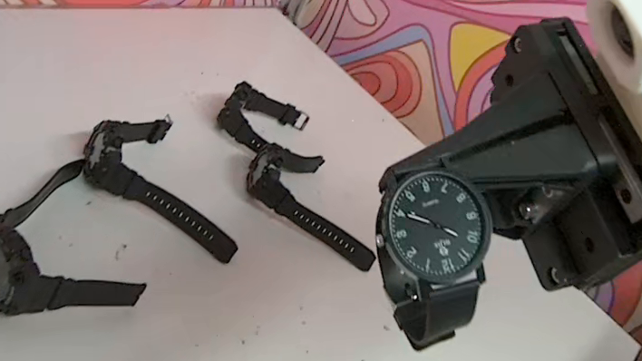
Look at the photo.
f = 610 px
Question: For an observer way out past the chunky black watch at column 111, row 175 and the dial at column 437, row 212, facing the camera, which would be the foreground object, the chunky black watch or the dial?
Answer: the chunky black watch

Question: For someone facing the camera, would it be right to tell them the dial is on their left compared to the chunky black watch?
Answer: yes

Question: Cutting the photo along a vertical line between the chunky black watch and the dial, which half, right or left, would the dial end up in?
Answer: right

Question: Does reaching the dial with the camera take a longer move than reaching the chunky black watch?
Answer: no

